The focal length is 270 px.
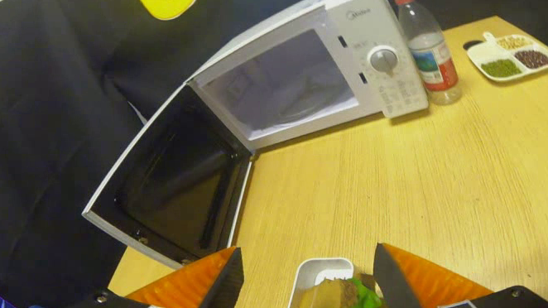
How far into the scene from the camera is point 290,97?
0.575m

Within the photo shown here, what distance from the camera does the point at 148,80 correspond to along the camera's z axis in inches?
37.90

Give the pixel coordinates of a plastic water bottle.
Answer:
[432, 50]

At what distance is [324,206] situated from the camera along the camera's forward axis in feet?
1.246

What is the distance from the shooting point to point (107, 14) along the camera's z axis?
0.773 metres

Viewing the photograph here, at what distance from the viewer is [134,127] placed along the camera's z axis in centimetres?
109.1

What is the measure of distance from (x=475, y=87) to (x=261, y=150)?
0.459m

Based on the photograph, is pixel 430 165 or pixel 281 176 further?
pixel 281 176

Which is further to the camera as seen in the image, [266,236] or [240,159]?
[240,159]

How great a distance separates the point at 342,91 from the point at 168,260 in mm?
442

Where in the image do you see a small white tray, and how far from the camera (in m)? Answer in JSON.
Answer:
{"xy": [312, 275], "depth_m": 0.275}

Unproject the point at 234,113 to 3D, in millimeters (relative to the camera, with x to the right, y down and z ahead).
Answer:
(-81, -92, 542)

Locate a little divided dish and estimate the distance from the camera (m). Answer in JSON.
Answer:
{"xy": [510, 57], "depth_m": 0.311}

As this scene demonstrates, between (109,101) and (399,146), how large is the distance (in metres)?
1.133

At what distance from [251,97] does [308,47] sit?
0.612ft

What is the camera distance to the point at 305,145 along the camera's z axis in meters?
0.522

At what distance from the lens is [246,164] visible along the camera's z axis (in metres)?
0.553

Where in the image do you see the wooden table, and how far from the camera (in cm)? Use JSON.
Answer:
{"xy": [473, 166], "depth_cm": 26.7}

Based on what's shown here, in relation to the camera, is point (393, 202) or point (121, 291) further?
point (121, 291)

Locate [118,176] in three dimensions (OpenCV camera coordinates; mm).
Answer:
(-198, 34, 303)

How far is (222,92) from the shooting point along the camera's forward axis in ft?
1.665
